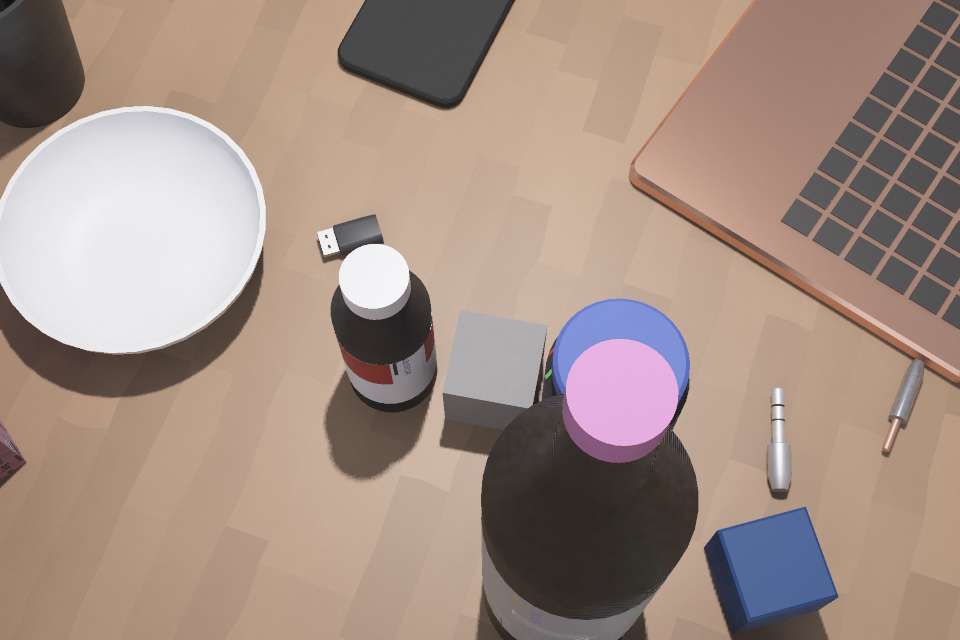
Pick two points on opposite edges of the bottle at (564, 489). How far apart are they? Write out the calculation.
Actual size ≈ 7.4 cm
Endpoints: (482, 489), (697, 489)
Size in pixels = 697 - 482 = 215 px
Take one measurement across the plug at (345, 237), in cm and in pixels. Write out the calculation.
Actual size ≈ 3.2 cm
Endpoints: (321, 245), (379, 228)
Size in pixels = √((379 - 321)² + (245 - 228)²) = 60 px
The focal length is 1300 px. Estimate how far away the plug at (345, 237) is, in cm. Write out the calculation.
Distance from the camera = focal length × actual size / size in pixels = 1300 × 3.2 / 60 = 69.3 cm
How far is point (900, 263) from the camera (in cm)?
67.3
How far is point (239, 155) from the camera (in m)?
0.671
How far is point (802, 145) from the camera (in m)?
0.700
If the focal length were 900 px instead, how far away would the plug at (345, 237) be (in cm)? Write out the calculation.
Distance from the camera = focal length × actual size / size in pixels = 900 × 3.2 / 60 = 48.0 cm
